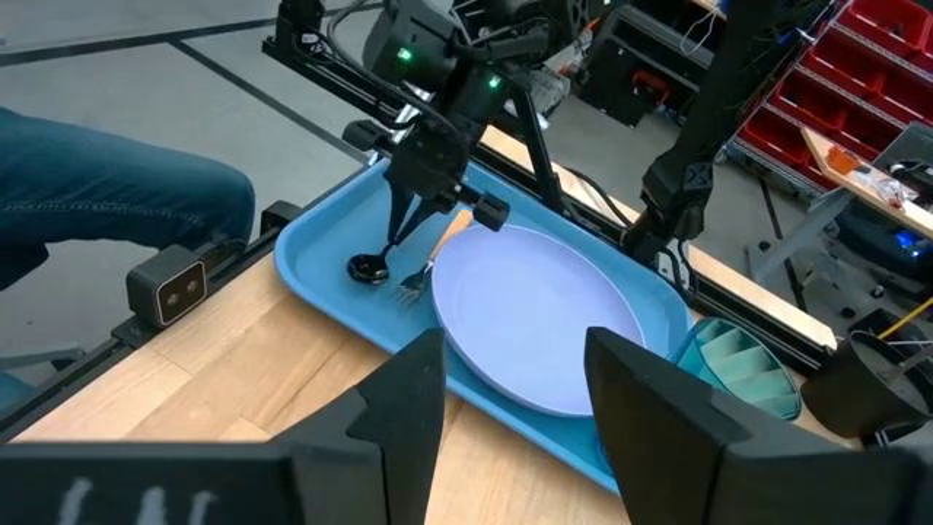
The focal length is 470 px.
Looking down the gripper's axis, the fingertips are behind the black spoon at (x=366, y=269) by 34.0 centimeters.
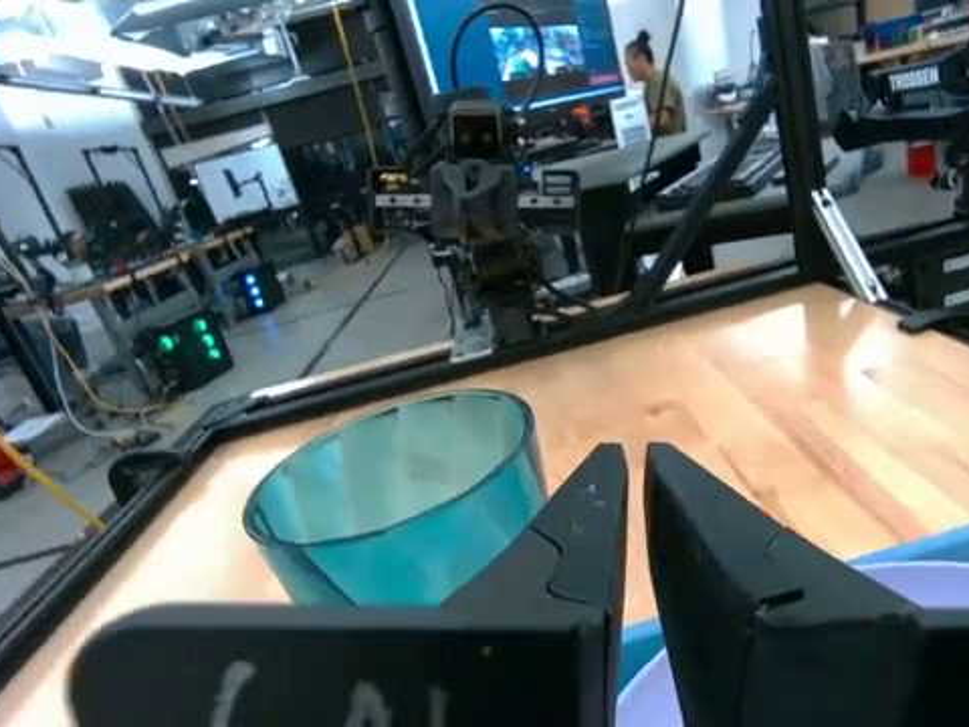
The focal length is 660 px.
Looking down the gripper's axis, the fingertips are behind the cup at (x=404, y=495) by 10.9 centimeters.
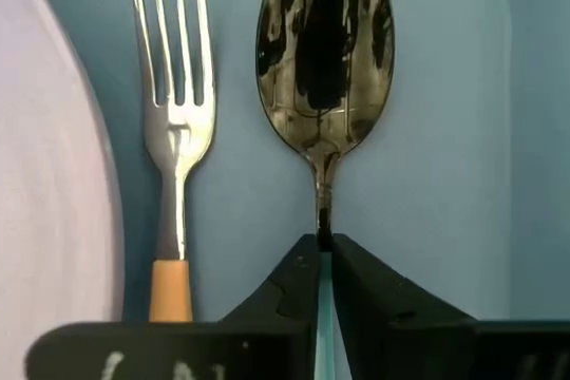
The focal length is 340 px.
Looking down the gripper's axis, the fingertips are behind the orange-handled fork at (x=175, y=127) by 1.7 centimeters.
